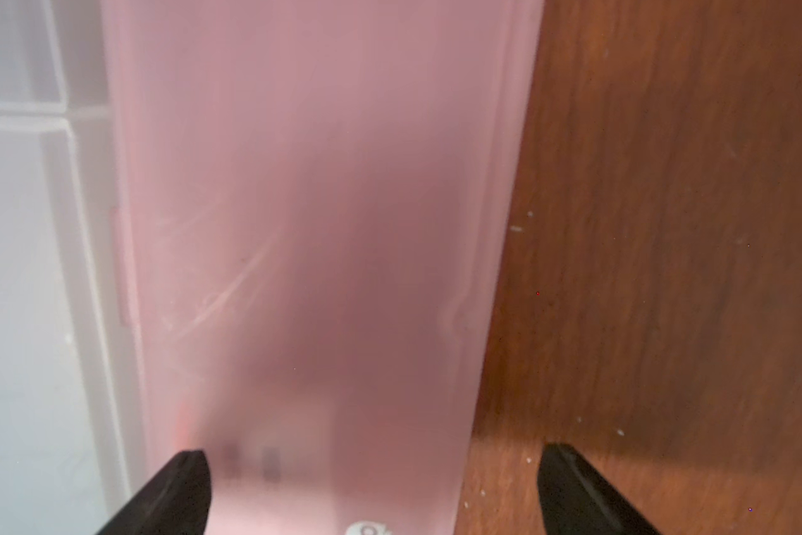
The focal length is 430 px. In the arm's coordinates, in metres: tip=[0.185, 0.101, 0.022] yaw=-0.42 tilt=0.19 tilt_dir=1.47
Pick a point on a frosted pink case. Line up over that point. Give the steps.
Frosted pink case: at (316, 154)
Going straight down, the gripper lands at: (388, 433)
Gap right in the picture ≈ -0.015 m
Gap up in the picture ≈ 0.066 m
Picture right, in the arm's axes = (cos(yaw), sin(yaw)) = (cos(-0.42), sin(-0.42)) = (0.913, -0.408)
Picture up, in the arm's axes = (-sin(yaw), cos(yaw)) = (0.408, 0.913)
Move = gap right × picture right + gap up × picture up = -0.015 × (0.913, -0.408) + 0.066 × (0.408, 0.913) = (0.013, 0.066) m
New position = tip + move = (0.185, 0.101) + (0.013, 0.066) = (0.198, 0.167) m
Distance to move = √(0.013² + 0.066²) = 0.067 m
Lined up before the move (within 0.02 m)? 0.067 ≥ 0.02, so no
